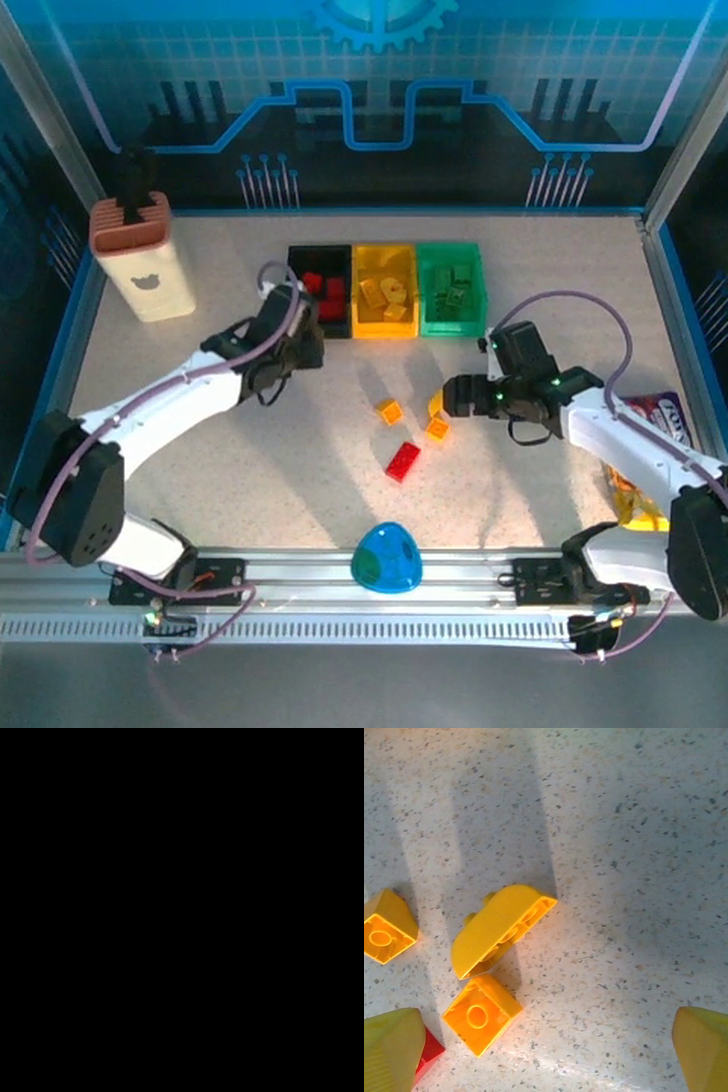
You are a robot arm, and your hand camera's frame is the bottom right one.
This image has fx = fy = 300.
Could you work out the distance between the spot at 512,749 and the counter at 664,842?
11.1 centimeters
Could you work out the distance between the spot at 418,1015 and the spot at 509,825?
13.0 centimeters
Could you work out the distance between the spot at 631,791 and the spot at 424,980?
17.6 centimeters
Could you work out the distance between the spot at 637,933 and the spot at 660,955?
1.7 centimeters
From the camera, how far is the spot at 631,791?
16.7 centimeters
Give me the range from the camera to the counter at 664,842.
16.1 centimeters
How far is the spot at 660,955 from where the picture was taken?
15.8 centimeters
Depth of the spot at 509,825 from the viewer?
18.6 centimeters
